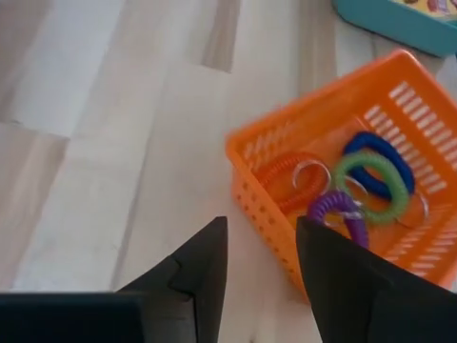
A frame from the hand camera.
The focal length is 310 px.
Prompt: Suppose you stand behind the camera facing the same way. Which shoulder, left or right, is the teal bin @ (382, 15) farther from?
[A] left
[B] right
Response: A

Prompt: After spinning the image a half circle, would the teal bin @ (382, 15) lie right or left of centre?
[A] left
[B] right
Response: A

